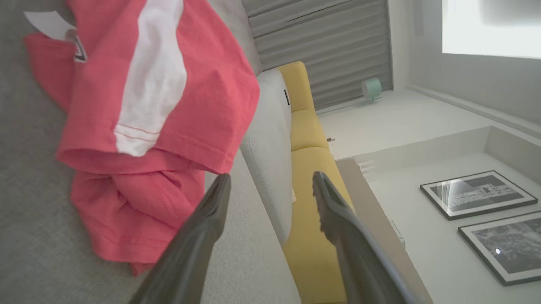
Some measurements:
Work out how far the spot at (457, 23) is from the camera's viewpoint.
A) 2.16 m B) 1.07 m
A) 2.16 m

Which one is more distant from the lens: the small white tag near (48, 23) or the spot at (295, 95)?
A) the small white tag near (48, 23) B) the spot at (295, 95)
B) the spot at (295, 95)

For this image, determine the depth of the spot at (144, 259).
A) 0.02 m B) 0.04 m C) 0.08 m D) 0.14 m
D) 0.14 m

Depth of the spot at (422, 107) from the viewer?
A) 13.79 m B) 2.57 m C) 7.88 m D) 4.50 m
B) 2.57 m

